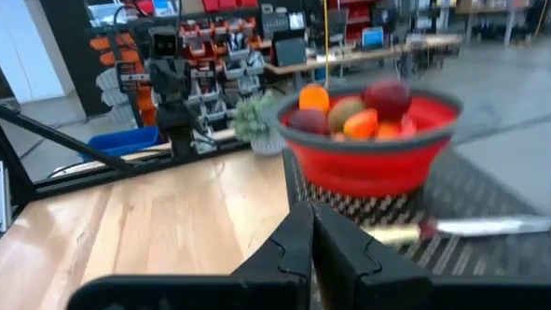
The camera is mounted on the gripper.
Q1. By how much does the camera's distance to point (265, 160) exceed its distance to point (246, 215) (cm)? Roughly is fine. Spell it out.
A1. Nineteen centimetres.

Q2. From the viewpoint of this shot, is point (468, 27) under 1000 centimetres away? Answer yes or no.
A2. Yes.

Q3. How far does point (433, 133) lie from the point of view of this shot (cm)? Roughly is fine. Spell it out.
A3. Twenty-four centimetres.

Q4. What's the range from the camera to point (401, 72) (cm)? Roughly is fine. Spell it out.
A4. Two hundred ninety-nine centimetres.

Q5. Depth of point (336, 186) from the viewer (cm)? Roughly is fine. Spell it out.
A5. Thirty centimetres.

Q6. Quick check: how far is point (433, 133) from point (246, 215) (cm)? Roughly is fine. Spell it out.
A6. Thirty-seven centimetres.

